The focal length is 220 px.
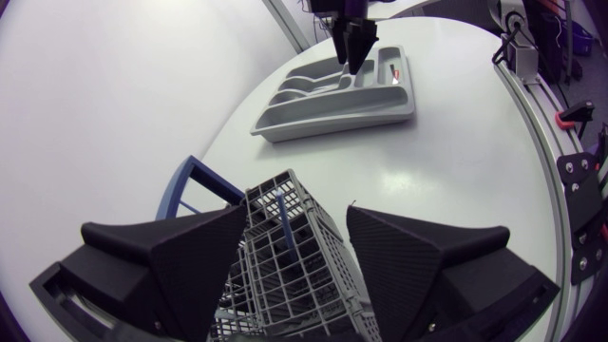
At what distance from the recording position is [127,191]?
0.501 metres

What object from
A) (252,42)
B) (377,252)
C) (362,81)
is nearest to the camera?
(377,252)

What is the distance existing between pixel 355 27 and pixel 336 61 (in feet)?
0.999

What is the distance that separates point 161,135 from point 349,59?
614 mm

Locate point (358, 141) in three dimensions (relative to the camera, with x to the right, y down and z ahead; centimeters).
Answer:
(11.5, -2.5, 37.9)

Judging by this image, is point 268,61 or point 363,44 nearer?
point 363,44

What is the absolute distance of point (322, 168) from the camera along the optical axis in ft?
1.257

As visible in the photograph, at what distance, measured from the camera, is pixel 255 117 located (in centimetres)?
68.8

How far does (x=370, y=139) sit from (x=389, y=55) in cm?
28.9

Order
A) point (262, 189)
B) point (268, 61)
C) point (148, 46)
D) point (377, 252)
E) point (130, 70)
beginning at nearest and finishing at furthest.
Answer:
point (377, 252) < point (262, 189) < point (130, 70) < point (148, 46) < point (268, 61)

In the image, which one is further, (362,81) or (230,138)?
(230,138)

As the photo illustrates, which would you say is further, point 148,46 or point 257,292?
point 148,46

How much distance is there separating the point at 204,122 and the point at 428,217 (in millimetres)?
766

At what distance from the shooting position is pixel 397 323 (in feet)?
0.167

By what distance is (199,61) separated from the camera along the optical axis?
2.436ft

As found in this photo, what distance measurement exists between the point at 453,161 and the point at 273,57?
1.079 metres

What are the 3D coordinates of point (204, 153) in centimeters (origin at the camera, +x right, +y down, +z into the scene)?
(-33.6, -0.5, 75.2)

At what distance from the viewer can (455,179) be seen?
0.232 metres

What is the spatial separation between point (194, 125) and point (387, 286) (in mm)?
788

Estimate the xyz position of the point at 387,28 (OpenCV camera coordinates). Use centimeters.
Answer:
(34.4, -47.5, 65.2)

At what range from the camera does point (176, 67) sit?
2.166 feet

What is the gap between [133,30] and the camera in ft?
1.638

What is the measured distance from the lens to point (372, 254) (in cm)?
7.5
